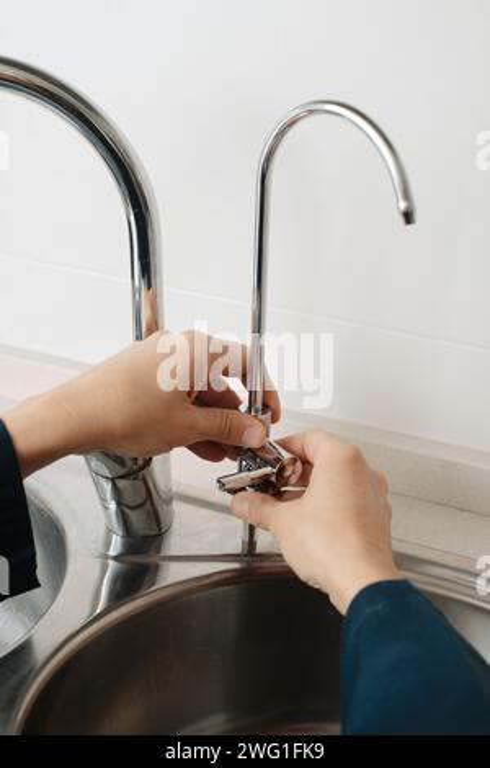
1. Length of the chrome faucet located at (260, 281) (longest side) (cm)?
~27.4 cm
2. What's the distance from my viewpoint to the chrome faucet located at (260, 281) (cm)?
~92.8 cm
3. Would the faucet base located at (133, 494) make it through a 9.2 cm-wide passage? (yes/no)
Yes
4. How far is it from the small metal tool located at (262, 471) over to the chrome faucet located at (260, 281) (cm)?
~11.5 cm
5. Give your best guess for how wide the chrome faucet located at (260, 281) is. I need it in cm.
~9.8 cm
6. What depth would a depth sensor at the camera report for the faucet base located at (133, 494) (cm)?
~99.3 cm
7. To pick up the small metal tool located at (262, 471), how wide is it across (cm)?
~2.8 cm
